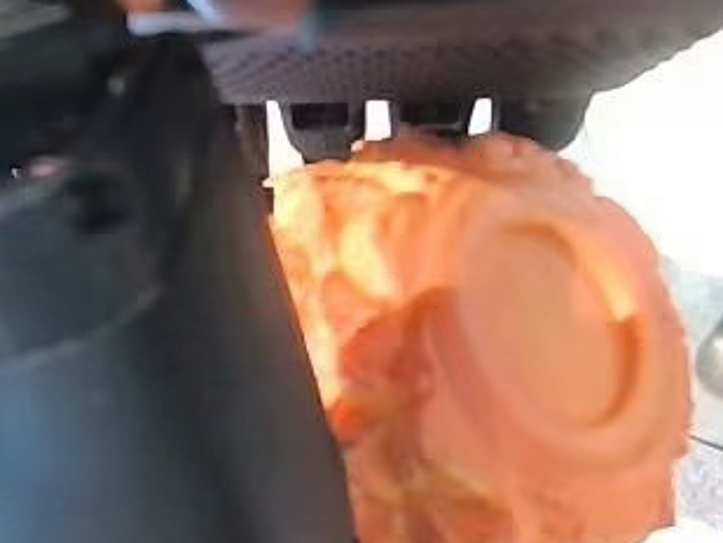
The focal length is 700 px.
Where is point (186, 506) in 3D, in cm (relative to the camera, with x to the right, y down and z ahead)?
(-1.6, 2.1, 6.2)

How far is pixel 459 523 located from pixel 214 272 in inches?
2.30

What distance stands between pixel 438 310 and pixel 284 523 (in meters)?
0.043

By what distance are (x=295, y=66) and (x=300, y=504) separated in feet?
0.164

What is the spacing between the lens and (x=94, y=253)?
5.3 centimetres

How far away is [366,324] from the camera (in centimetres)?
10.6

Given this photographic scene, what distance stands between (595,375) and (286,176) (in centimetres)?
6.6

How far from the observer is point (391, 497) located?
0.330ft

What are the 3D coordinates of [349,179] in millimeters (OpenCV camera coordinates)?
(-2, -16, 125)

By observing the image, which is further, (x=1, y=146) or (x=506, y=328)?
(x=506, y=328)

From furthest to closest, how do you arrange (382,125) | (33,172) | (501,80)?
1. (382,125)
2. (501,80)
3. (33,172)

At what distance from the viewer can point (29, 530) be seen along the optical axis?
5.9 centimetres

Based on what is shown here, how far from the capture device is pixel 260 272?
67 millimetres

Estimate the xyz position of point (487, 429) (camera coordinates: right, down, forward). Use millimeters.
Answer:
(18, 23, 101)

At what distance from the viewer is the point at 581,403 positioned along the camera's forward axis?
110 mm

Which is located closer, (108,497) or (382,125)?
(108,497)

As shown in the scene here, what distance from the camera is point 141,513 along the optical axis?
0.061 meters

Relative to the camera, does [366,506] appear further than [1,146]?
Yes

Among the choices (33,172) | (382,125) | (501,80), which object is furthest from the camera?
(382,125)

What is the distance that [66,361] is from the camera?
5.4 cm

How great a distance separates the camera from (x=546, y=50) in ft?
0.256

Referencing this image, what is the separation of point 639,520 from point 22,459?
0.309ft

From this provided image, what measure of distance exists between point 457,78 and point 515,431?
5.1 centimetres
